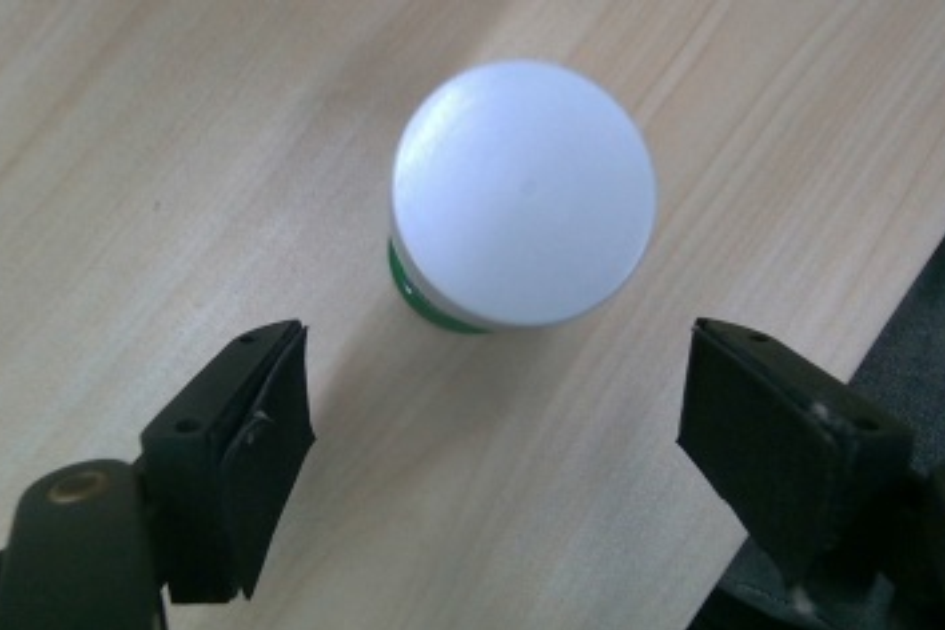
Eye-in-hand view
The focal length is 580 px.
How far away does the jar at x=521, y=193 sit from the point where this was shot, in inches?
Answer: Close to 3.4 inches.
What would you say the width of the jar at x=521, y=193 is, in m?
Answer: Somewhere near 0.040 meters.
